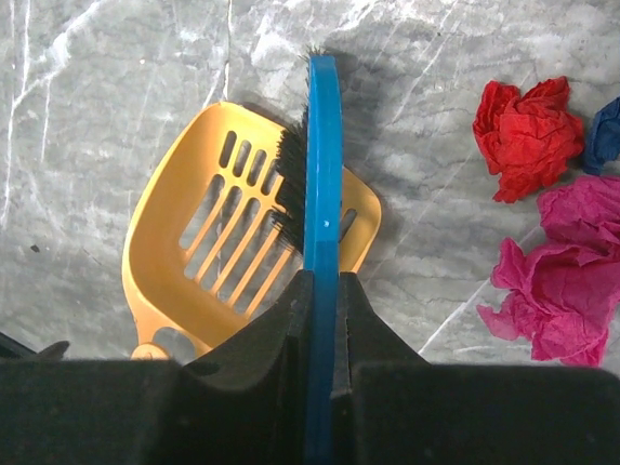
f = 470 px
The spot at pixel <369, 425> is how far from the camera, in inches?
~1.2 in
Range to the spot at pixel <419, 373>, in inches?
~1.3 in
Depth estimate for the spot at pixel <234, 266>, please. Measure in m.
~0.267 m
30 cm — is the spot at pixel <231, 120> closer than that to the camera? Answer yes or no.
yes
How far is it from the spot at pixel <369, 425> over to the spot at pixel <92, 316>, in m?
~0.367 m
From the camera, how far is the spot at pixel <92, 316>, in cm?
~35.7 cm
